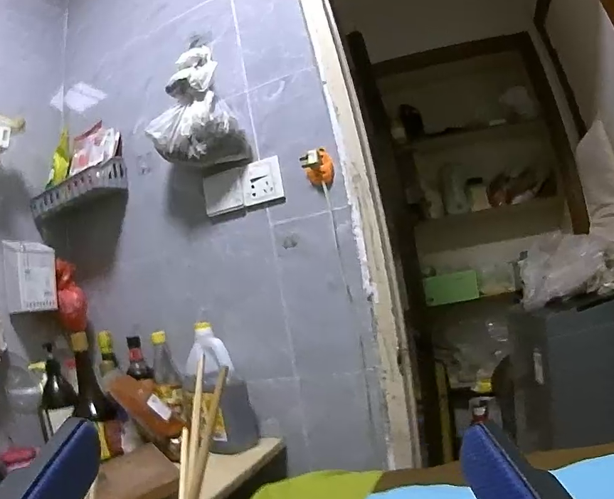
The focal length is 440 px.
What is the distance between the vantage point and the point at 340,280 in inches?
31.59

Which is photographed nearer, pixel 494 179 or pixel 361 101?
pixel 361 101

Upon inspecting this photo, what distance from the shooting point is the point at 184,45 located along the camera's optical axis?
0.950m

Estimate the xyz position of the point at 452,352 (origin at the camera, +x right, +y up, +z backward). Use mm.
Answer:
(671, -456, -1891)

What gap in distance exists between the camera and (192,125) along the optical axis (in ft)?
2.670

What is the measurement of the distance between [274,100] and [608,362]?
3.404 ft

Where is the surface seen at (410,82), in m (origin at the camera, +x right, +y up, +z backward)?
(0.533, 0.862, -2.089)

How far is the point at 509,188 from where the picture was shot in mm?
1905

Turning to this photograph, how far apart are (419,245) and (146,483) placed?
1751 millimetres

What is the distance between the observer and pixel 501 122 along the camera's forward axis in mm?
1877

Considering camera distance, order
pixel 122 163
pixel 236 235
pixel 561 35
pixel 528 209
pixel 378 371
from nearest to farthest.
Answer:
1. pixel 378 371
2. pixel 236 235
3. pixel 122 163
4. pixel 561 35
5. pixel 528 209

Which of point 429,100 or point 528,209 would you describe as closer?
point 528,209

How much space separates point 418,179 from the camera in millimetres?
2028

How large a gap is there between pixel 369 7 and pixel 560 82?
95.4 centimetres

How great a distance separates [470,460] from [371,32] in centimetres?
226.5

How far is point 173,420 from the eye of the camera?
0.756 m

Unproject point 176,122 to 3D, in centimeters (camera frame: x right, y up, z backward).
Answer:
(-25.8, 26.3, -83.4)

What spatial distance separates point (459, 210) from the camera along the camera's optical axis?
1970mm

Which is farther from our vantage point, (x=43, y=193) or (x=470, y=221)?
(x=470, y=221)

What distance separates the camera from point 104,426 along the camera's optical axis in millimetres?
727

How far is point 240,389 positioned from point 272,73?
64.1 cm

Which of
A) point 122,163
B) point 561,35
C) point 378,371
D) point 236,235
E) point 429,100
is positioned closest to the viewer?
point 378,371

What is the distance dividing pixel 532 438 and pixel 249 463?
1.013 meters
